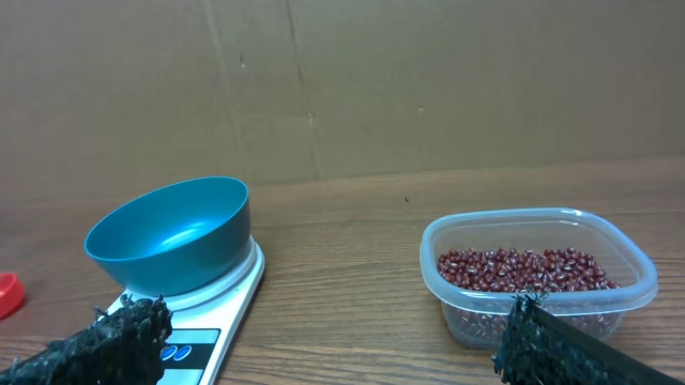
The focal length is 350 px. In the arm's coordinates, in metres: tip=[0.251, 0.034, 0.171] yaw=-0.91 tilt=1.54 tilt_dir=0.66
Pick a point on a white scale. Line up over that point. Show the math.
White scale: at (219, 314)
Going straight down, the gripper lands: below the picture
Offset right in the picture ~ -0.141 m
Offset up in the picture ~ 0.175 m
Picture right, in the arm's axes = (cos(yaw), sin(yaw)) = (cos(-0.91), sin(-0.91)) = (0.614, -0.790)
Picture up, in the arm's axes = (-sin(yaw), cos(yaw)) = (0.790, 0.614)
Move = offset right * picture right + offset up * picture up = -0.141 * (0.614, -0.790) + 0.175 * (0.790, 0.614) = (0.052, 0.219) m
New position = tip + move = (0.251, 0.034) + (0.052, 0.219) = (0.303, 0.253) m
Length of the move = sqrt(0.052**2 + 0.219**2) = 0.225 m
Lined up to begin with (within 0.02 m)? 0.225 >= 0.02, so no
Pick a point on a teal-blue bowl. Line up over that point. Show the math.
Teal-blue bowl: at (172, 235)
Going straight down, the gripper lands: below the picture
Offset right in the picture ~ -0.231 m
Offset up in the picture ~ 0.291 m
Picture right, in the arm's axes = (cos(yaw), sin(yaw)) = (cos(-0.91), sin(-0.91)) = (0.614, -0.790)
Picture up, in the arm's axes = (-sin(yaw), cos(yaw)) = (0.790, 0.614)
Move = offset right * picture right + offset up * picture up = -0.231 * (0.614, -0.790) + 0.291 * (0.790, 0.614) = (0.088, 0.361) m
New position = tip + move = (0.251, 0.034) + (0.088, 0.361) = (0.339, 0.395) m
Length of the move = sqrt(0.088**2 + 0.361**2) = 0.372 m
Lined up to begin with (within 0.02 m)? 0.372 >= 0.02, so no
